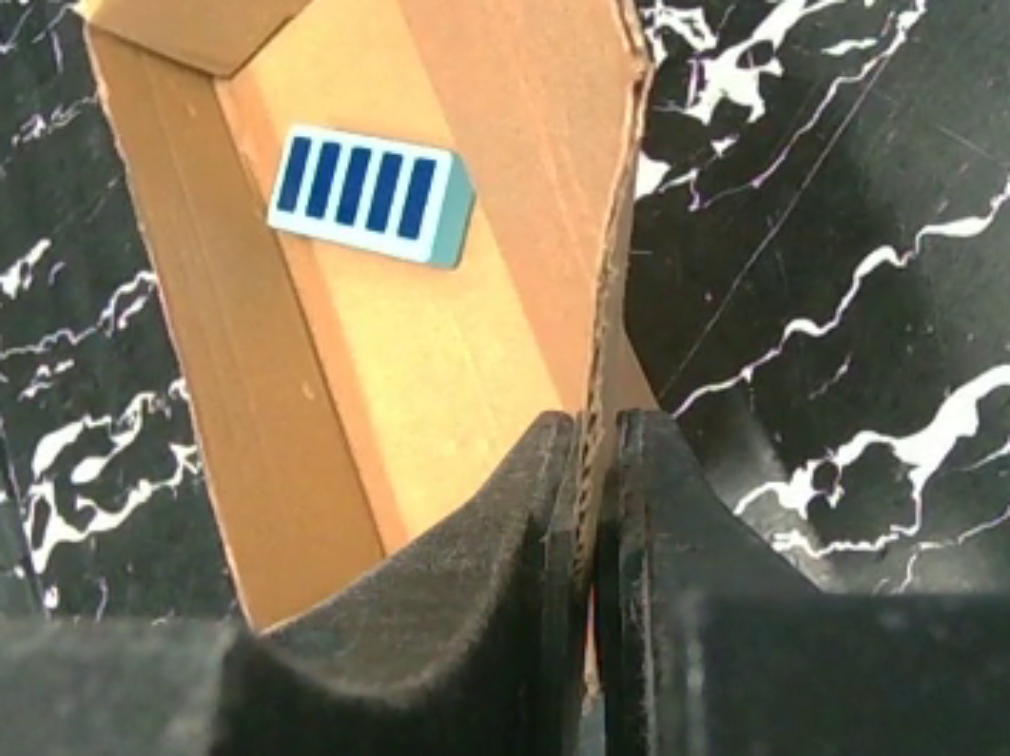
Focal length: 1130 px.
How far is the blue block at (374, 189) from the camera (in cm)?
29.3
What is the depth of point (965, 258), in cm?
23.9
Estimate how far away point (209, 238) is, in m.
0.297
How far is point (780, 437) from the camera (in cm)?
25.3
